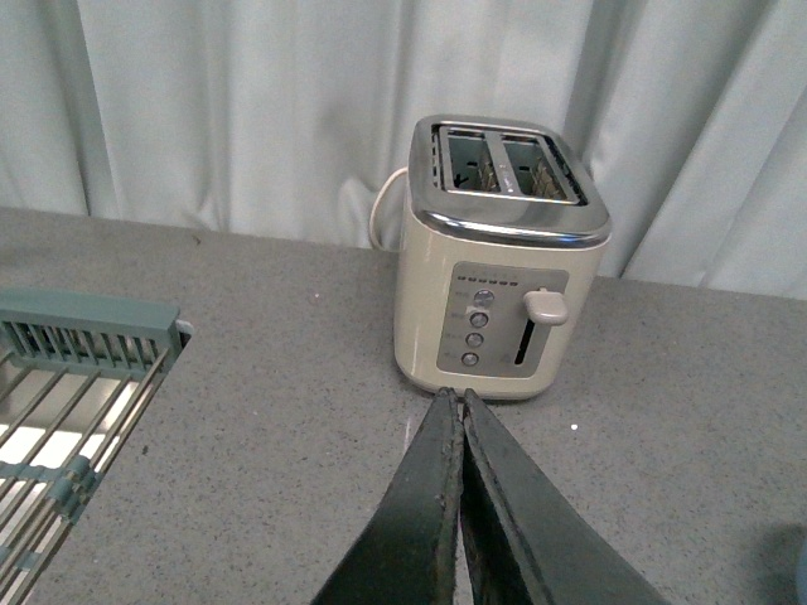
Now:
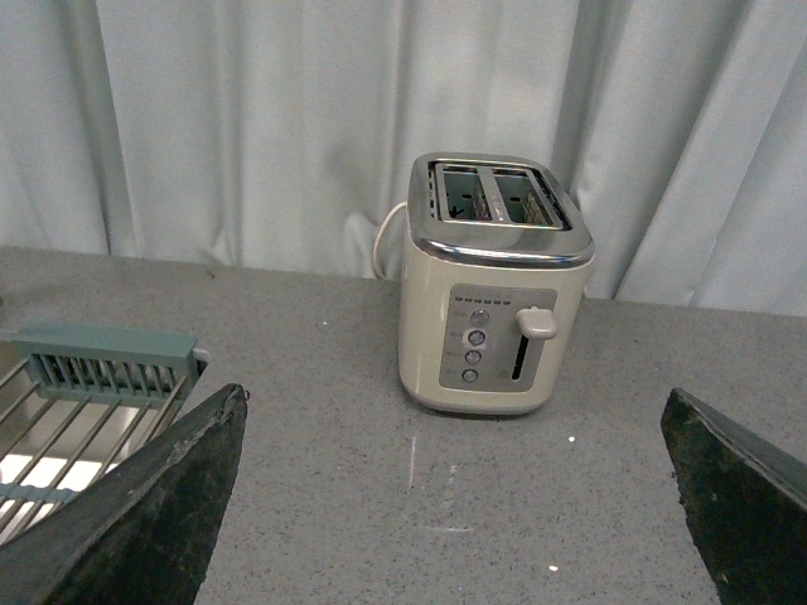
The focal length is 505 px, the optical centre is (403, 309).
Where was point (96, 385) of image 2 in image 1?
[73, 355]
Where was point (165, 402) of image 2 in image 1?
[147, 375]
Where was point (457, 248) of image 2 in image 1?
[461, 223]
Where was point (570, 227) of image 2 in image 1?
[585, 202]
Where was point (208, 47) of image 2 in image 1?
out of view
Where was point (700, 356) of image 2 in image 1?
[710, 340]
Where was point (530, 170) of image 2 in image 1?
[541, 137]
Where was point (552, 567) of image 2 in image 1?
hidden
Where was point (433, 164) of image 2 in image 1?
[436, 127]
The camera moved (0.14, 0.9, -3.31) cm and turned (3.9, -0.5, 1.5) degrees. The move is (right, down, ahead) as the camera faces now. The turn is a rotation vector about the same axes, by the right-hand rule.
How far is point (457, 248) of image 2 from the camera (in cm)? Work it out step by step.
In image 1: (461, 223)
Lens distortion: small
Corrected for the turn = (461, 223) rotated by (-3.9, 0.5, -1.5) degrees = (463, 256)
Parallax in y = 256 − 248 = 8 px, too small to triangulate
Depth by eye ≈ 38.2 cm
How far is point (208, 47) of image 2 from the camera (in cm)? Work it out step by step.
In image 1: out of view, so can't triangulate
Depth by eye ≈ 54.9 cm
